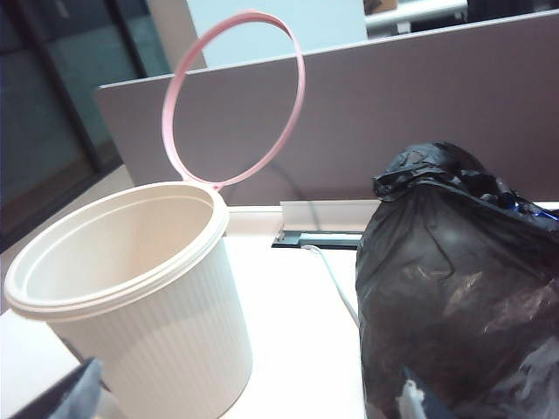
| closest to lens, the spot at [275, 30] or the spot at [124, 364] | the spot at [124, 364] |
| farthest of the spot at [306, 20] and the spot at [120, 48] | the spot at [120, 48] |
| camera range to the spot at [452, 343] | 33.9 cm |
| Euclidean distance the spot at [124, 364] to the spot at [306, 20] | 212.6 cm |
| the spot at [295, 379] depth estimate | 54.8 cm |
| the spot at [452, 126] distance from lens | 71.0 cm |
